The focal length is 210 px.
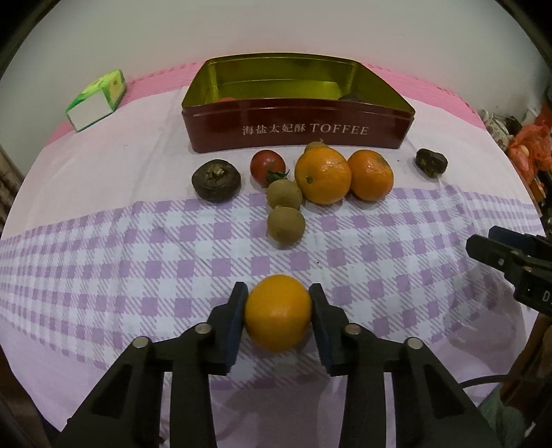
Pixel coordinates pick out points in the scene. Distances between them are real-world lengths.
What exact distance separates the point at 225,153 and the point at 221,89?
16.2 cm

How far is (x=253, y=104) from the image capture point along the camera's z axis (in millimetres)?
146

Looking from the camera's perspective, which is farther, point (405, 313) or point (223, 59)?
point (223, 59)

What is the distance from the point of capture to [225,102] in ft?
0.462

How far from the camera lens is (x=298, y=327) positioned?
0.088 m

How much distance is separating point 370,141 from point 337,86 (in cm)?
16.1

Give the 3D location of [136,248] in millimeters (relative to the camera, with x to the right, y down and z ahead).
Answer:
(-106, 12, 135)

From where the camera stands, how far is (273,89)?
0.251m

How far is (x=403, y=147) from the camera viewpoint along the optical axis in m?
0.200

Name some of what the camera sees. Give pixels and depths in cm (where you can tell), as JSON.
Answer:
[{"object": "red toffee tin", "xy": [296, 129], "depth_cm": 17.2}, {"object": "dark brown round fruit", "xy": [216, 179], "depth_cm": 14.3}, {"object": "table", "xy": [86, 192]}, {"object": "large orange", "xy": [322, 175], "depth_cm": 13.2}, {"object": "small orange", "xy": [277, 312], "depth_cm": 8.7}, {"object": "red tomato", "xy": [267, 164], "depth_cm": 14.6}]

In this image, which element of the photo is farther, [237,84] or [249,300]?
[237,84]

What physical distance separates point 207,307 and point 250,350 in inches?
1.46

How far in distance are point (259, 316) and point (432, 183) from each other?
21.5cm

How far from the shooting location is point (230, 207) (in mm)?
153

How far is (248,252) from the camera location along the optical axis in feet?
0.451

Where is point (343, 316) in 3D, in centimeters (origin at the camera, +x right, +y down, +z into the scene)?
(3.0, 3.7, 8.6)

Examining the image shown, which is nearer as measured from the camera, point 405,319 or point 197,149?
point 405,319

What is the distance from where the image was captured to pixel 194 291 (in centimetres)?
12.4
